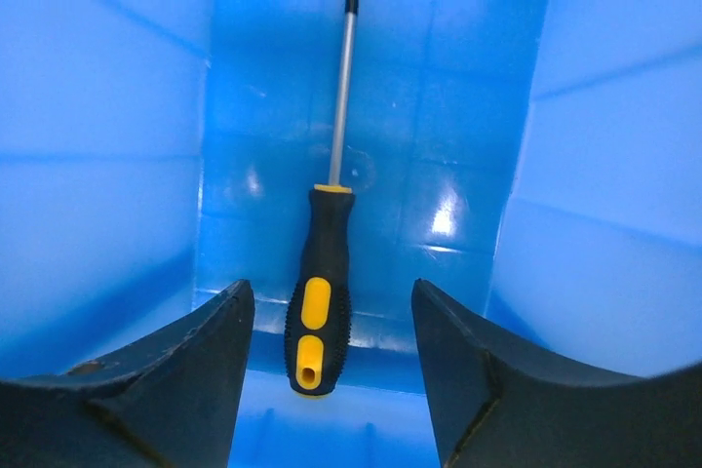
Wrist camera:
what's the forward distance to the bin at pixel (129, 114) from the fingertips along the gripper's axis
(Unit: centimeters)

1.8 cm.

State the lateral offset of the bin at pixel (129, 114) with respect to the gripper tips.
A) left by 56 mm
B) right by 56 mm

A) left by 56 mm

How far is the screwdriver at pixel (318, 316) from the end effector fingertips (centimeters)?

1.5 cm.

